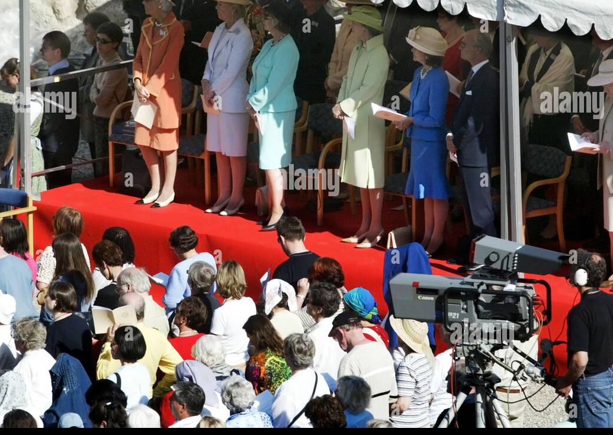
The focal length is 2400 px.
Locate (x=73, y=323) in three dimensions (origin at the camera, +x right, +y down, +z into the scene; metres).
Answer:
(-1.30, 0.59, 13.34)

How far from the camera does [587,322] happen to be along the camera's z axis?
12.3 m

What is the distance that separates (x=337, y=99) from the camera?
59.0ft

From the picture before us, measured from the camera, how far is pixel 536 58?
17.6 m

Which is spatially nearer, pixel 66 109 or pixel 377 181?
pixel 377 181

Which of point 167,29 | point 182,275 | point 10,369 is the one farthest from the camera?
point 167,29

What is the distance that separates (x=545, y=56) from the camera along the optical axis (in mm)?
17370

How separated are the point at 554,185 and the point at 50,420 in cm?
659

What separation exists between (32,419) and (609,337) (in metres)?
3.27

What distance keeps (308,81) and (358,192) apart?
3.70 feet

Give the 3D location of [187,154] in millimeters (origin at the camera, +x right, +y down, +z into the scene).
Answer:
(-1002, -526, 20155)

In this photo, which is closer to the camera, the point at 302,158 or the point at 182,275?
the point at 182,275

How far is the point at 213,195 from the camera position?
2045 cm

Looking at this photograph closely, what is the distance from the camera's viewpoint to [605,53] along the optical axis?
54.0ft

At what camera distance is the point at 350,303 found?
13525mm

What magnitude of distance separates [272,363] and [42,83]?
25.7ft

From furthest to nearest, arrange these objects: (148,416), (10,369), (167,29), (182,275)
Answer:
(167,29), (182,275), (10,369), (148,416)

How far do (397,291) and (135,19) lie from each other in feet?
37.9

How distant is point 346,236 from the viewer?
1822 centimetres

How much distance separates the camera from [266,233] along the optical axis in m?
18.3

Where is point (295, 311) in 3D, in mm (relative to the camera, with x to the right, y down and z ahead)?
(-68, 570, 14541)

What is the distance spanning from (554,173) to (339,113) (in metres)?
1.68

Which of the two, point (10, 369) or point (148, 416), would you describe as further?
point (10, 369)
